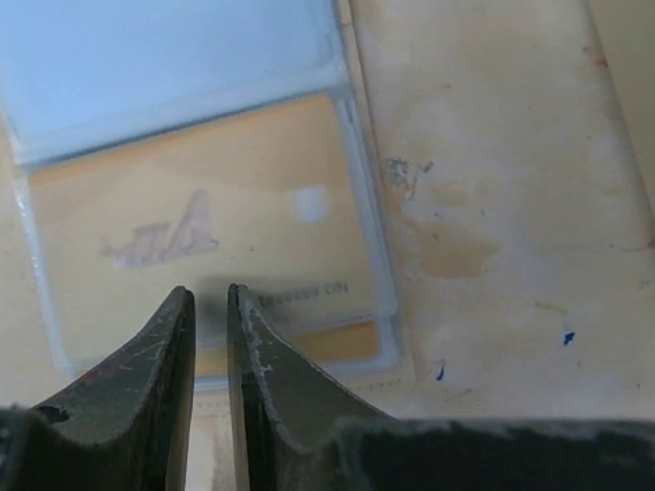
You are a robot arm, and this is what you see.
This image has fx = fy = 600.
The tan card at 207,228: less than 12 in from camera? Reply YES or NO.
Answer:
YES
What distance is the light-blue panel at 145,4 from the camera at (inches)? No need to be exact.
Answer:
6
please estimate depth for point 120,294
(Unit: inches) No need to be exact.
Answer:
6
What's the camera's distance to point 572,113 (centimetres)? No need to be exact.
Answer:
16
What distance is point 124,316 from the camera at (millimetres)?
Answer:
157
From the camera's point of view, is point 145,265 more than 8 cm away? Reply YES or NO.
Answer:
YES
